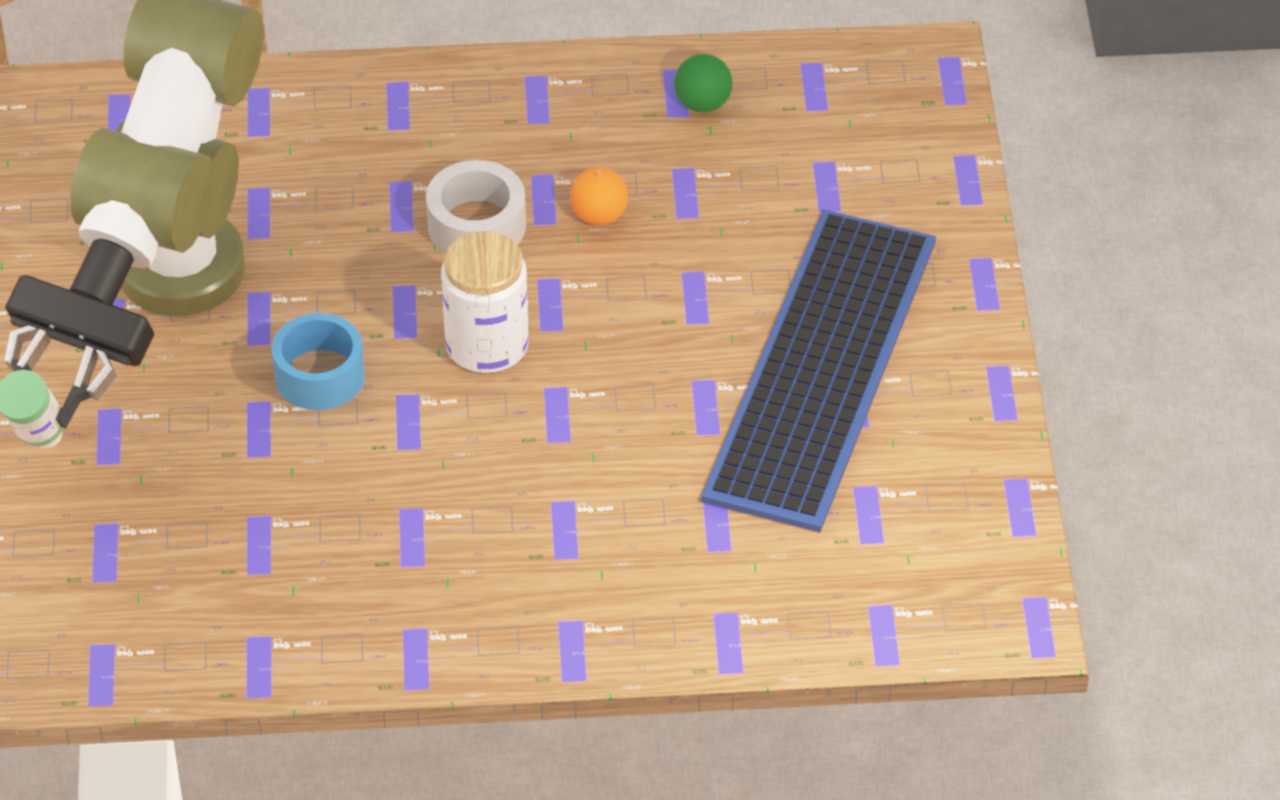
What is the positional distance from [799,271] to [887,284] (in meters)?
0.097

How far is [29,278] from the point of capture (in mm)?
4192

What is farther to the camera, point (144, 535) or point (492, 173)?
point (492, 173)

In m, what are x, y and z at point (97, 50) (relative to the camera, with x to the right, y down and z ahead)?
(-0.784, -0.505, 5.902)

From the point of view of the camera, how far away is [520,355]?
4.372 meters

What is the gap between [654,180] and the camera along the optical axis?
4558 millimetres

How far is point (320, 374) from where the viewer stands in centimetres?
430.7

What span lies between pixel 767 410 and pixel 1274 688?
1.119m

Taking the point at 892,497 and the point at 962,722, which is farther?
the point at 962,722

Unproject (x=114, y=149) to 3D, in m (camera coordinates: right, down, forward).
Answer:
(-0.541, -0.258, 4.210)

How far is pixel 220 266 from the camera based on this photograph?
14.524ft

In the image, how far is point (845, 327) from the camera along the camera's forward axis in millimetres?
4390

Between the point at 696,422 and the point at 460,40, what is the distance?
171.0cm

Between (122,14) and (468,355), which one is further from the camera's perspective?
(122,14)

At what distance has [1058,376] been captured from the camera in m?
5.486

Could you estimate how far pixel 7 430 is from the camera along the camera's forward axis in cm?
432.0

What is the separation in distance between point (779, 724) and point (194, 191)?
4.109ft

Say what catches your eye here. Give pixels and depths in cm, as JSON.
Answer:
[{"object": "ball", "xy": [703, 83], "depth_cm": 457.9}]
